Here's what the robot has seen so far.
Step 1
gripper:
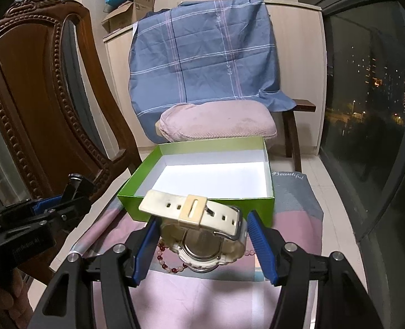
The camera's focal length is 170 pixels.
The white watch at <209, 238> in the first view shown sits 12.0 cm from the camera.
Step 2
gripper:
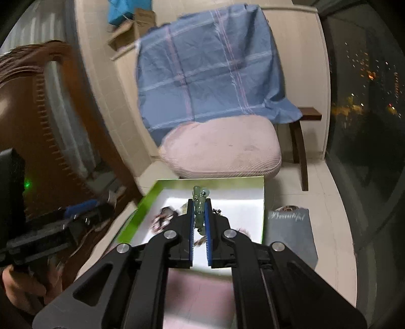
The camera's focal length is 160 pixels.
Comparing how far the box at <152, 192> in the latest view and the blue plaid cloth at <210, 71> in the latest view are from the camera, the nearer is the box.
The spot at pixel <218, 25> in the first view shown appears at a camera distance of 76.3 cm.
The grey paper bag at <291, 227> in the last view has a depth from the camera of 25.3 cm.
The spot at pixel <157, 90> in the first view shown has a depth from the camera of 97.3 cm.
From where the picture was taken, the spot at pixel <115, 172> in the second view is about 35.5 cm away.
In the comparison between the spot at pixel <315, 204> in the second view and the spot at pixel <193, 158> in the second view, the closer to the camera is the spot at pixel <193, 158> in the second view.
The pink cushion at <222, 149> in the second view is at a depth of 42.7 cm.
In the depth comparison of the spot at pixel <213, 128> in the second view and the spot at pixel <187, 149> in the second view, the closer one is the spot at pixel <187, 149> in the second view.
